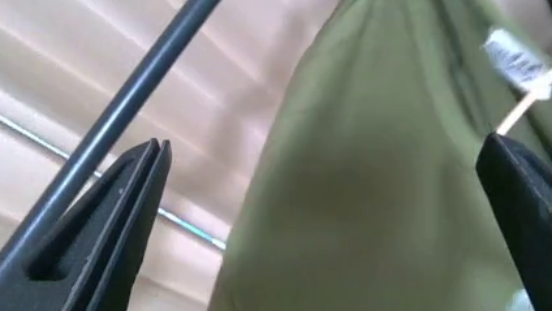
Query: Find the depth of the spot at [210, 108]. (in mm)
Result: 627 millimetres
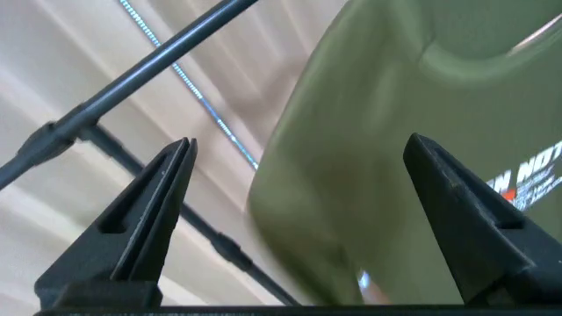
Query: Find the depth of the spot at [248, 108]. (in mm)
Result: 617 millimetres
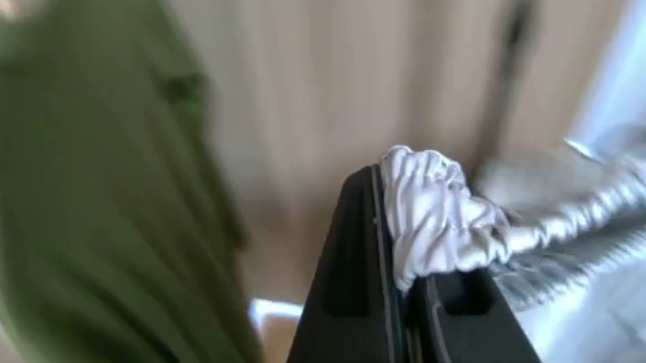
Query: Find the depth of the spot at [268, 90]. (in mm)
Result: 671 millimetres
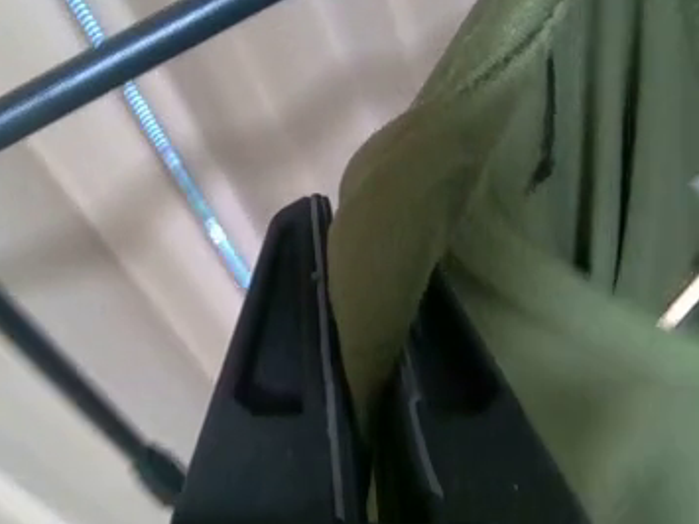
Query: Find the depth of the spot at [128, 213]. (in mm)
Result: 584 millimetres
